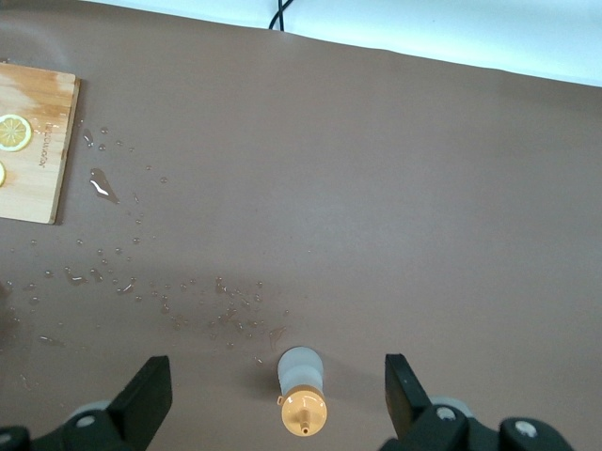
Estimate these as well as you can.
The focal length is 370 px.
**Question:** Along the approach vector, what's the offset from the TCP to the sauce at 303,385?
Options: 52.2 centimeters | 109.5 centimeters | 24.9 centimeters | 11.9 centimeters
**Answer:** 24.9 centimeters

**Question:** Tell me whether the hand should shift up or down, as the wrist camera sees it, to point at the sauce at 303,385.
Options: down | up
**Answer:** down

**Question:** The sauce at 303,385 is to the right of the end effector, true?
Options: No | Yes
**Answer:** Yes

